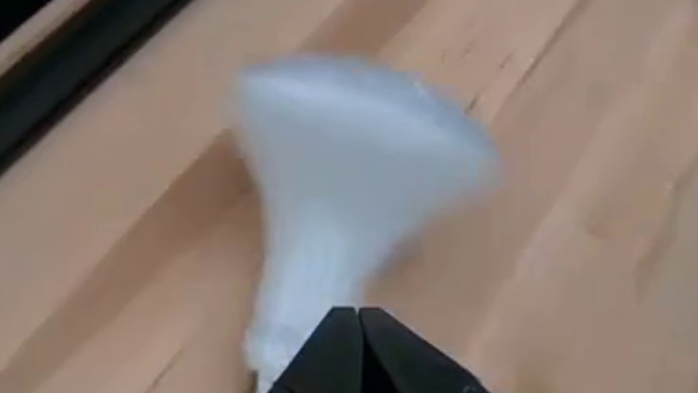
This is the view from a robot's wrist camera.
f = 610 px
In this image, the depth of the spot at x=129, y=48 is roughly 26.2 centimetres.
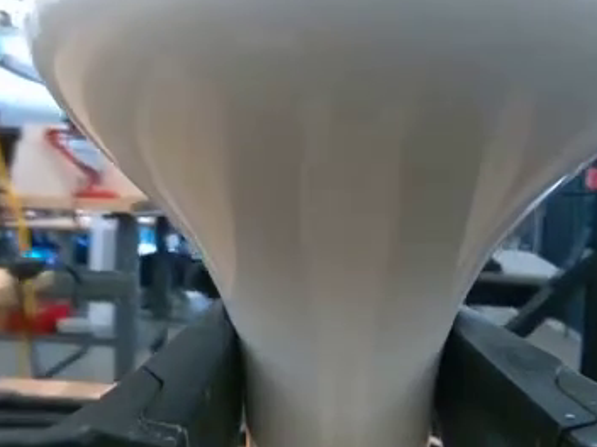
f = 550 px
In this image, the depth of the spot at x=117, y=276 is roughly 232.7 centimetres.
